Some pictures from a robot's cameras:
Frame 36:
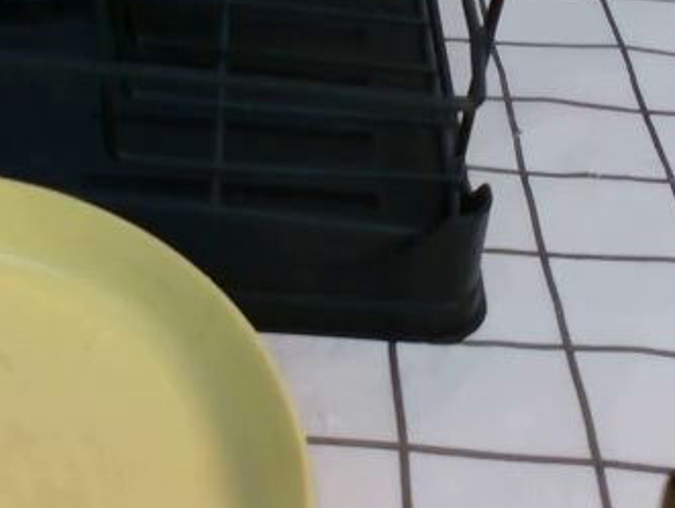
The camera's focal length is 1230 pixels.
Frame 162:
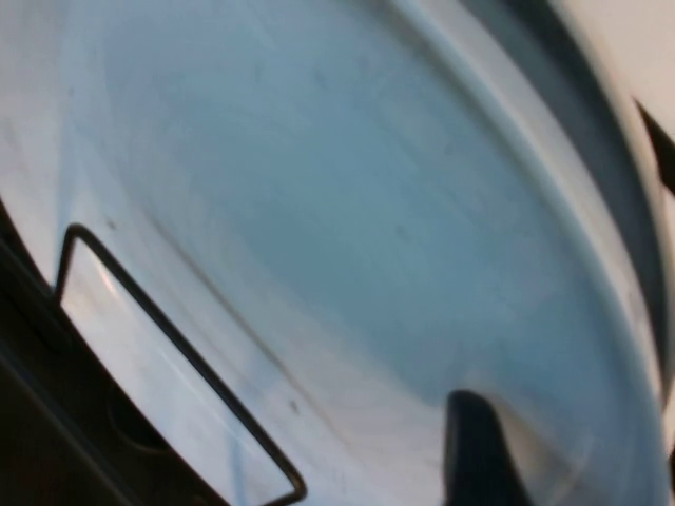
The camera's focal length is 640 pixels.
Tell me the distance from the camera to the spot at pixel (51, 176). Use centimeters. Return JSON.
{"estimate_cm": 20.1}
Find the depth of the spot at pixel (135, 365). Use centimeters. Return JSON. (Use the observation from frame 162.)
{"estimate_cm": 21.9}
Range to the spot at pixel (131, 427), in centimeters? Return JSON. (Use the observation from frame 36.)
{"estimate_cm": 29.5}
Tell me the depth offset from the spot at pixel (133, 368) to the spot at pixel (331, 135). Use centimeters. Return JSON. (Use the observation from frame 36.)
{"estimate_cm": 8.2}
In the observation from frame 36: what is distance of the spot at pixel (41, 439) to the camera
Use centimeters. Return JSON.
{"estimate_cm": 29.0}
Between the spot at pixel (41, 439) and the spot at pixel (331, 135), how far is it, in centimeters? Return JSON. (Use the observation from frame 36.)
{"estimate_cm": 14.4}
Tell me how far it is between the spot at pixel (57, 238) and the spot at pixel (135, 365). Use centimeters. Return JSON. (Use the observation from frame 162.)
{"estimate_cm": 5.0}
